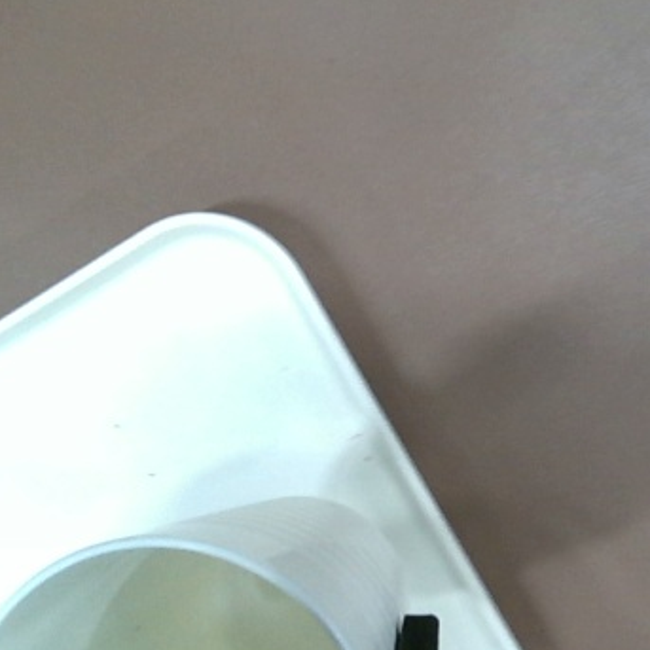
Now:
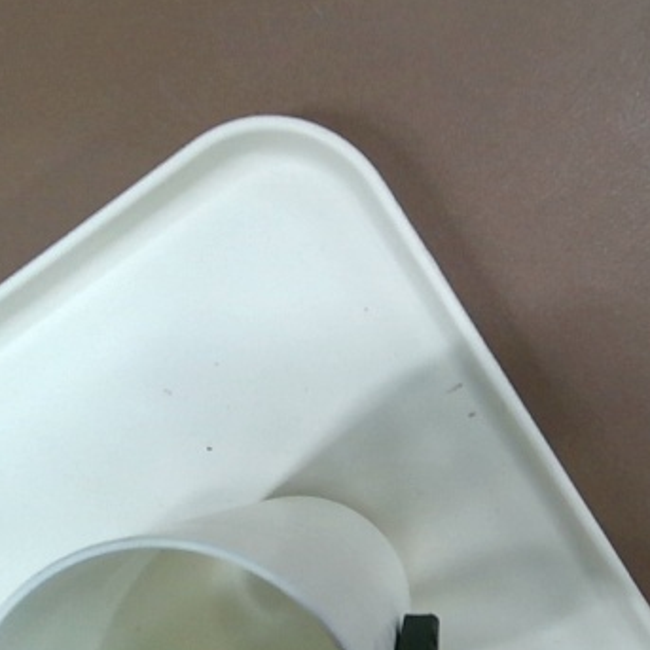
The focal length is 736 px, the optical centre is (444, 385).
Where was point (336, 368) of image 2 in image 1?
[258, 415]
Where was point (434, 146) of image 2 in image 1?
[345, 238]
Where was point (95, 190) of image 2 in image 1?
[60, 254]
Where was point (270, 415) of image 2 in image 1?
[202, 450]
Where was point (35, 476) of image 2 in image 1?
[1, 489]
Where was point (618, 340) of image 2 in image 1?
[489, 404]
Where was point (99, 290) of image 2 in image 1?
[61, 339]
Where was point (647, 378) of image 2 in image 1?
[511, 436]
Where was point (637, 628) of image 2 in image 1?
[496, 636]
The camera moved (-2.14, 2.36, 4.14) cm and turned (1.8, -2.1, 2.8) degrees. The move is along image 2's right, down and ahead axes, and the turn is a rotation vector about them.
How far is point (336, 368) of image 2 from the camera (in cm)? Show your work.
In image 1: (258, 415)
Lens distortion: small
With the camera's turn undone = (258, 415) rotated by (-1.8, 2.1, -2.8) degrees = (288, 446)
Parallax in y = 446 - 368 = 78 px
Pixels from centre = 446 - 385 = 61 px
Depth = (focal length × move down - pixels from centre × move ahead) / parallax = (736 × 2.36 - 61 × 4.14) / 78 = (1736.96 - 252.54) / 78 = 1484.42 / 78 = 19.0 cm
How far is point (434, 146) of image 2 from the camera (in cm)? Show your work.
In image 1: (345, 238)
Lens distortion: small
With the camera's turn undone = (345, 238) rotated by (-1.8, 2.1, -2.8) degrees = (366, 267)
Parallax in y = 267 - 146 = 121 px
Pixels from centre = 267 - 385 = -118 px
Depth = (focal length × move down - pixels from centre × move ahead) / parallax = (736 × 2.36 - (-118) × 4.14) / 121 = (1736.96 - (-488.52)) / 121 = 2225.48 / 121 = 18.4 cm
